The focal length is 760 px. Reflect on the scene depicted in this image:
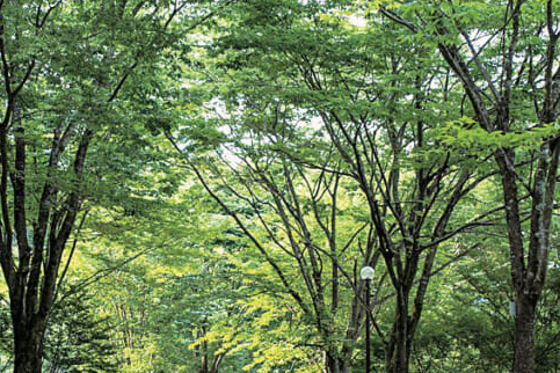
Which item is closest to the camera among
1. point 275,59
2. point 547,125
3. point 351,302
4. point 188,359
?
point 547,125

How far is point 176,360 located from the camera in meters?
28.5

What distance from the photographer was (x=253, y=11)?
10648 millimetres

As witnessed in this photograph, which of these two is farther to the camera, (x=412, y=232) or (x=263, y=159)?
(x=263, y=159)

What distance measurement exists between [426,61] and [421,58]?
0.17 m

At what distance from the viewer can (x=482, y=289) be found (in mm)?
13836

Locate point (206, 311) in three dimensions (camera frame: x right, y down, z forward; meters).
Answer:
(-2.52, 4.28, 25.74)

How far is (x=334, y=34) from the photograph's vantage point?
11282 millimetres

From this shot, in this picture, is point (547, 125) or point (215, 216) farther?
point (215, 216)

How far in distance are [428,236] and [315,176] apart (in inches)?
253

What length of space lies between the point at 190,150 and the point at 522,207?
6340mm

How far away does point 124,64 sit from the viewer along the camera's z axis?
10625 mm

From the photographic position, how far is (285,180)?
16.4m

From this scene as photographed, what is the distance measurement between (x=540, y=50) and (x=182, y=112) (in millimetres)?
6114

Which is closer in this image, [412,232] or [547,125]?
[547,125]

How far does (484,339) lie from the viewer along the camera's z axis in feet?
45.7

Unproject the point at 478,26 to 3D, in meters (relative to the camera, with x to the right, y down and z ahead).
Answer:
(2.53, -2.05, 10.14)

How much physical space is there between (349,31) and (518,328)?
17.2 feet

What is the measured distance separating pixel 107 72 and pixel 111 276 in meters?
10.9

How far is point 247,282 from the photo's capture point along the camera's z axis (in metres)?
18.1

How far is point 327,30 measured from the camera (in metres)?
11.2

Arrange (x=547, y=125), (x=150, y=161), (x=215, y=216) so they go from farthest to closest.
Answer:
(x=215, y=216), (x=150, y=161), (x=547, y=125)

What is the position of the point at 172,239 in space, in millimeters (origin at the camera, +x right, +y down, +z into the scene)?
(-2263, 1106, 15705)
